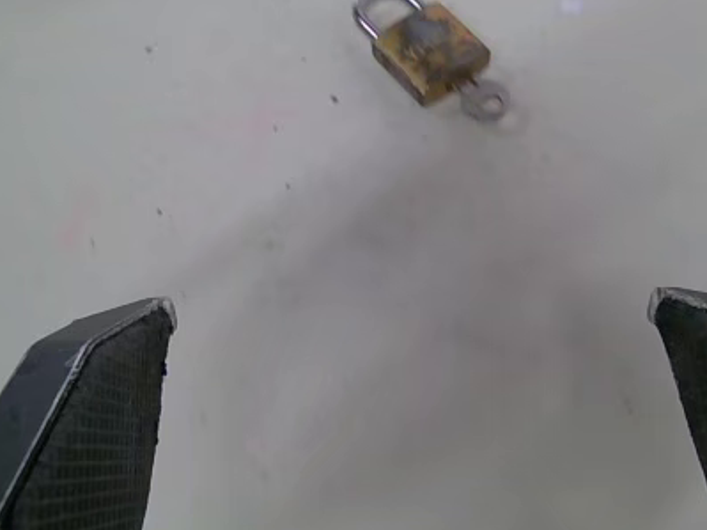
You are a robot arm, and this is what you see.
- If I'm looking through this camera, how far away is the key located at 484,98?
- Approximately 18.2 cm.
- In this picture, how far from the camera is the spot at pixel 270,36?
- Roughly 20.3 cm from the viewpoint.
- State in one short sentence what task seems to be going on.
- The open gripper seems to be approaching a padlock, perhaps to pick it up.
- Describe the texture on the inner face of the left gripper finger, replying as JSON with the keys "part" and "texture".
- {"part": "inner face of left gripper finger", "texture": "fine grid-like ridges"}
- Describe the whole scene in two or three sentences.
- A brass-coloured padlock with a silver shackle and a key in it lies on a pale, whitish surface near the top of the view. Two dark gripper fingers reach in from the lower left and right edges. The surface has a few small dark specks, faint pinkish smudges and soft shadows.
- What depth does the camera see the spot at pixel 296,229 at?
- Looks like 17.1 cm.
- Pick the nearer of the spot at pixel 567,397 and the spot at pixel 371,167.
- Going with the spot at pixel 567,397.
